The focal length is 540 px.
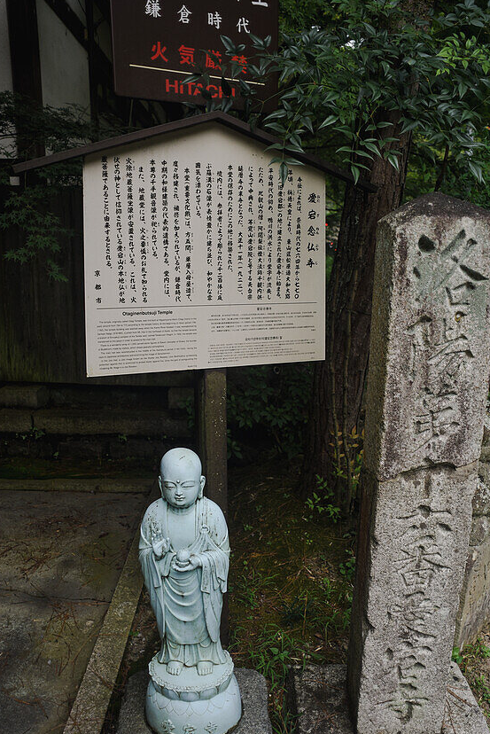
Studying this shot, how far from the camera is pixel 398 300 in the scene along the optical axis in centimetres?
241

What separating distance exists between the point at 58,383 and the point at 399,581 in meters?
5.11

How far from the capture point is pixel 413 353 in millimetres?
2469

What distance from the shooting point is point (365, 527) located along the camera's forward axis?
2.71m

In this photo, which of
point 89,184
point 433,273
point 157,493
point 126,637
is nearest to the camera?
point 433,273

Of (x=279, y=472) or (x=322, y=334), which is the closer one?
(x=322, y=334)

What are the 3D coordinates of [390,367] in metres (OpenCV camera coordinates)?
(0.66, 0.01, 2.47)

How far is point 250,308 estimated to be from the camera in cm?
342

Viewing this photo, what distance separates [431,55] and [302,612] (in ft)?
12.3

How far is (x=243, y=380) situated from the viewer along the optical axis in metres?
6.04

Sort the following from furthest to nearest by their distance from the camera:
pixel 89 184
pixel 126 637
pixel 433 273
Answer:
pixel 126 637 > pixel 89 184 > pixel 433 273

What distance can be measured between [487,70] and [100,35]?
7.34 meters

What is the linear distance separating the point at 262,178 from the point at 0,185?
12.9 ft

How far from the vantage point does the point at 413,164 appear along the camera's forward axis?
16.7 feet

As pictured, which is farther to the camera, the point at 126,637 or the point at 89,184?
the point at 126,637

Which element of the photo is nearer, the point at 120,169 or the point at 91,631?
the point at 120,169

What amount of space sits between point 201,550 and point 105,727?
140cm

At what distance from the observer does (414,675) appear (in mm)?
2789

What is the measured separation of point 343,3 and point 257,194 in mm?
1218

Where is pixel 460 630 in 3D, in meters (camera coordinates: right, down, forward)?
(1.50, 1.84, 3.61)

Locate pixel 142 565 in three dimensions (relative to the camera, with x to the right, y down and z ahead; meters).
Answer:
(-0.52, 1.00, 2.67)

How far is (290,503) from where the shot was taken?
509cm

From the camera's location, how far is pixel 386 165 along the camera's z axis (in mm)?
4264
